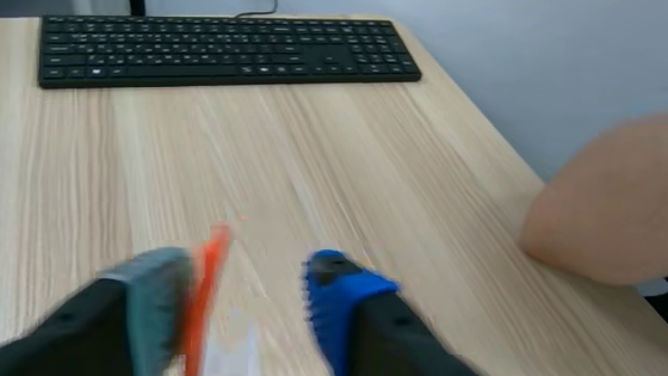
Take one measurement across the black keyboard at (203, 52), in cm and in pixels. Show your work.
Actual size ≈ 41.1 cm
Opposite edges: (39, 52), (408, 52)
Size in pixels = 408 - 39 = 369 px
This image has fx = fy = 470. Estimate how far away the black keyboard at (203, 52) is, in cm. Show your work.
Depth = focal length * actual size / size in pixels = 470 * 41.1 / 369 = 52.3 cm
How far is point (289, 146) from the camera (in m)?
0.45
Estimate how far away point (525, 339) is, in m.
0.35
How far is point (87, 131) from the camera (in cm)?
42.0
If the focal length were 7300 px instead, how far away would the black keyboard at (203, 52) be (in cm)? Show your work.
Depth = focal length * actual size / size in pixels = 7300 * 41.1 / 369 = 813.1 cm
